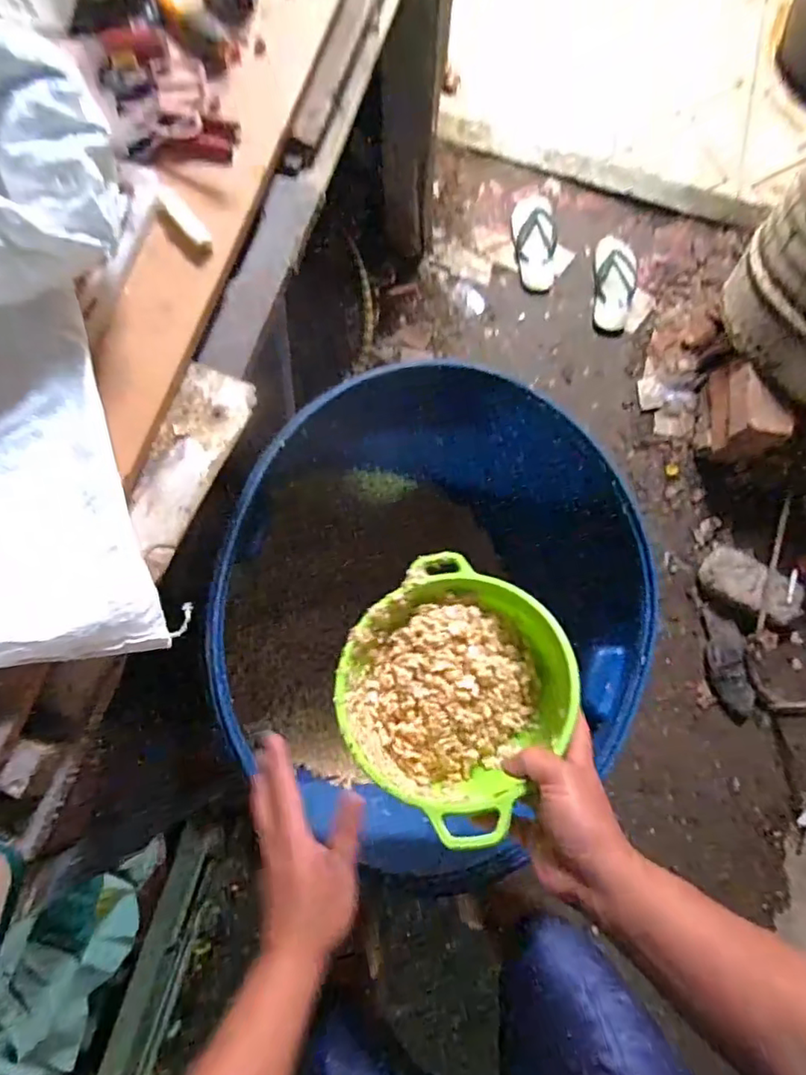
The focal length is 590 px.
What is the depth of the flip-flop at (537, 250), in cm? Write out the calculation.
Endpoints: (529, 196), (542, 294)
Real size ≈ 25.9 cm
Size in the image = √((542 - 529)² + (294 - 196)²) = 99 px
Depth = focal length · real size / size in the image = 590 · 25.9 / 99 = 154.4 cm
